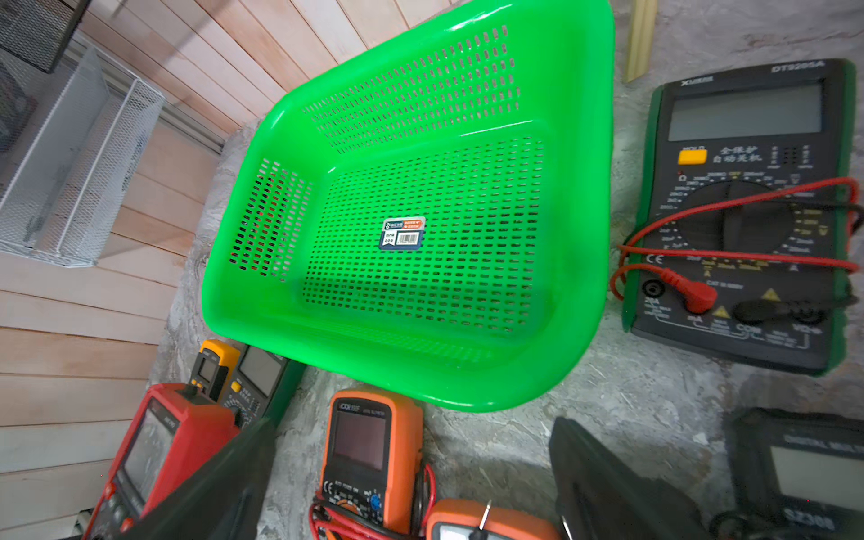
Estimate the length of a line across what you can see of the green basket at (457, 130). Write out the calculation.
Physical span ≈ 27.6 cm
Edges: (402, 394), (412, 29)
Apparent span = sqrt((412 - 402)^2 + (394 - 29)^2) = 365 px
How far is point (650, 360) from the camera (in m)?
0.192
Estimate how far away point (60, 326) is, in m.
0.529
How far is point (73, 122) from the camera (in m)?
0.502
